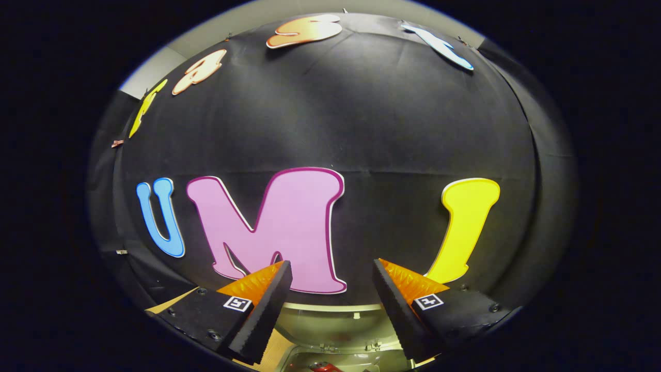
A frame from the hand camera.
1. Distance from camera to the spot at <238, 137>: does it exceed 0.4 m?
no
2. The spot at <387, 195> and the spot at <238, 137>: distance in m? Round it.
0.28
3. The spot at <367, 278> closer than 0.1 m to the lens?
no
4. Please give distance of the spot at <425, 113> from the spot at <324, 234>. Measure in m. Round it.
0.29
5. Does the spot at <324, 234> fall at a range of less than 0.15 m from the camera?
no
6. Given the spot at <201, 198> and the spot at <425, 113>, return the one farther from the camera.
spot at <201, 198>
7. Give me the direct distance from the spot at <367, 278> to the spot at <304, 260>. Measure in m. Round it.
0.13
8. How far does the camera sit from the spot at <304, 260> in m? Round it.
0.28
